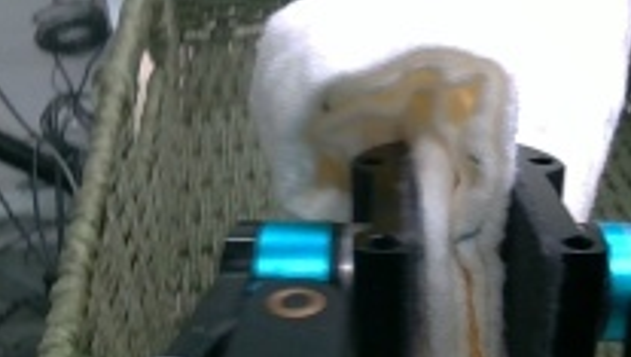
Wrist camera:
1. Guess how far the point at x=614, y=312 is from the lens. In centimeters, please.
7.5 centimeters from the camera.
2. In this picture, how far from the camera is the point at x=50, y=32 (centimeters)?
That's 187.1 centimeters.
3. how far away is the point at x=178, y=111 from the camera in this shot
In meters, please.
It's 0.366 meters away.
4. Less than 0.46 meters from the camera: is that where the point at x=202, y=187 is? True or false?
True
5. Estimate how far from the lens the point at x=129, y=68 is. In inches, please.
Close to 8.0 inches.
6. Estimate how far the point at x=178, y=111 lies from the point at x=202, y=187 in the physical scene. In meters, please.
Around 0.056 meters.
